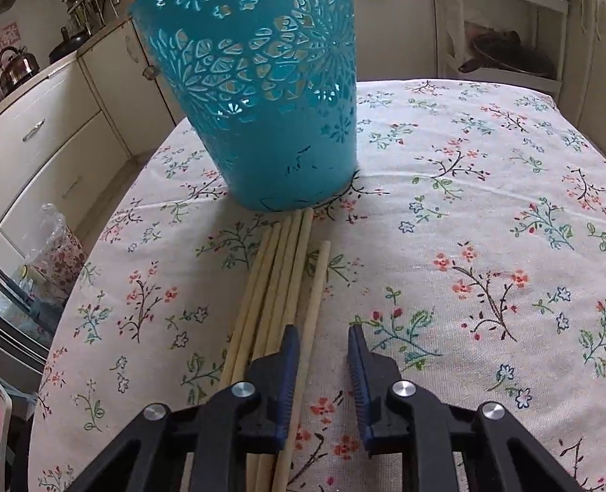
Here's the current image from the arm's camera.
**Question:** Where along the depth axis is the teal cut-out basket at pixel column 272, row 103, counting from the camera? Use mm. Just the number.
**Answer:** 131

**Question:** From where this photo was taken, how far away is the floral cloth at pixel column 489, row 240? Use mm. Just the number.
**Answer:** 141

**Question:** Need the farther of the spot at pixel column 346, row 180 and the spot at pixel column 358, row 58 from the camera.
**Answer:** spot at pixel column 358, row 58

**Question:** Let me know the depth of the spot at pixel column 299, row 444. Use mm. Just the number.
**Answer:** 98

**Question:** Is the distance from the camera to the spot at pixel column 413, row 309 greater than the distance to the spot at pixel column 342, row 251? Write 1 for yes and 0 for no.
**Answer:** 0

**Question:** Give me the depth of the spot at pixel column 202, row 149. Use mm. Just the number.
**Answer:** 283

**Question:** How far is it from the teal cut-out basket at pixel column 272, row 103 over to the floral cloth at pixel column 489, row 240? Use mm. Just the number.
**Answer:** 138

